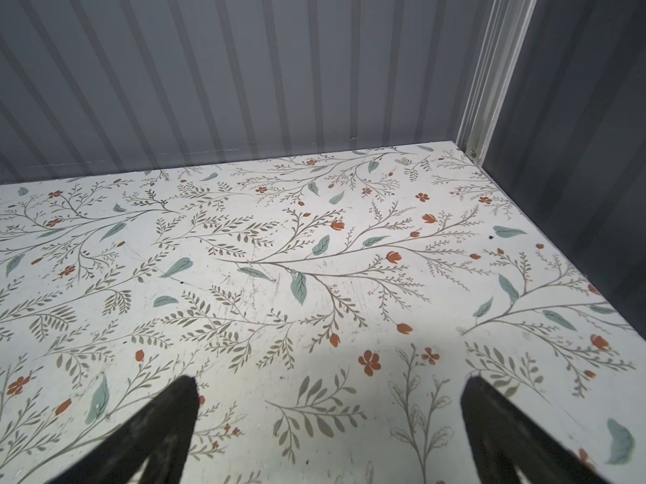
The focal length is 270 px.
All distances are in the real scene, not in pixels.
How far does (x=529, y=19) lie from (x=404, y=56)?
6.08 inches

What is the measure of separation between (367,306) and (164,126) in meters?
0.41

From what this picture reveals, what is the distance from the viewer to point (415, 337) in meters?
0.21

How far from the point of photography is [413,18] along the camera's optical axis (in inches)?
14.02

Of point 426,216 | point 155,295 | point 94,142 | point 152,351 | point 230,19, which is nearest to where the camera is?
point 152,351

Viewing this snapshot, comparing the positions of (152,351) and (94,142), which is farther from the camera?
(94,142)

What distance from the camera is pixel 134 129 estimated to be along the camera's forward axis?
1.415 feet

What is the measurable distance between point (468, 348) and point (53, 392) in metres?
0.31

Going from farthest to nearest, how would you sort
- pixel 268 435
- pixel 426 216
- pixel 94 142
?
pixel 94 142
pixel 426 216
pixel 268 435

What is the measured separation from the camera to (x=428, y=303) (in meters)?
0.24

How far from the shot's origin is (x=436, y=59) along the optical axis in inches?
15.31

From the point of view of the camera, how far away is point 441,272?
0.26 meters

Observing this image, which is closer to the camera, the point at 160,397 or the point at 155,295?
the point at 160,397

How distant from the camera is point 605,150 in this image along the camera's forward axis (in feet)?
0.85

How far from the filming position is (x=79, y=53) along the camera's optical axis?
1.190 feet

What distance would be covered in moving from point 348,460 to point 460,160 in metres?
0.38

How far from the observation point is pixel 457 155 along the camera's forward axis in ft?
1.33

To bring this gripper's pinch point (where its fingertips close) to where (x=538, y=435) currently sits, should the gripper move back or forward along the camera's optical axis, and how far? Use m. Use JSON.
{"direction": "back", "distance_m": 0.029}

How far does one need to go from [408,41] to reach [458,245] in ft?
0.93

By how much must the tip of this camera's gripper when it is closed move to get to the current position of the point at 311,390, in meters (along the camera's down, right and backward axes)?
(0.050, -0.010, -0.099)

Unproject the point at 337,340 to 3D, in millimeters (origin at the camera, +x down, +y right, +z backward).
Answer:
(74, 12, -219)

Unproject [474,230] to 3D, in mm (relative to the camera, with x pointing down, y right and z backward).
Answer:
(-12, 166, -293)

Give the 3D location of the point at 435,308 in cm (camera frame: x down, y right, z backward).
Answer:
(5.3, 9.7, -23.2)

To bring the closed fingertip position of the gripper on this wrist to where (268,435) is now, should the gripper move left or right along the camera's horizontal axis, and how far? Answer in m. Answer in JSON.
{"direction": "left", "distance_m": 0.036}

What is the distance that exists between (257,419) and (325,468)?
5.2 centimetres

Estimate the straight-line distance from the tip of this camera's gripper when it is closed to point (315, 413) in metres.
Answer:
0.11

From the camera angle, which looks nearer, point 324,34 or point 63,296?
point 63,296
